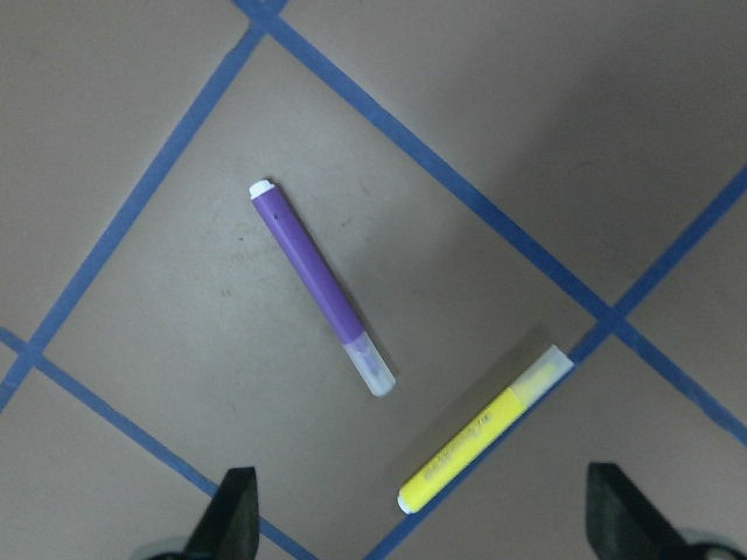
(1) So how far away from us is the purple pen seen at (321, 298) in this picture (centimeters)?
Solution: That's 29 centimeters.
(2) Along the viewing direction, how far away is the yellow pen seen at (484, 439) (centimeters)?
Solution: Estimated at 31 centimeters.
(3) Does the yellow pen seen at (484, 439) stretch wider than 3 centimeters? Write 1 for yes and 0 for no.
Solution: 0
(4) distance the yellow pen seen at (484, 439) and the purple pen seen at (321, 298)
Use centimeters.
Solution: approx 12 centimeters
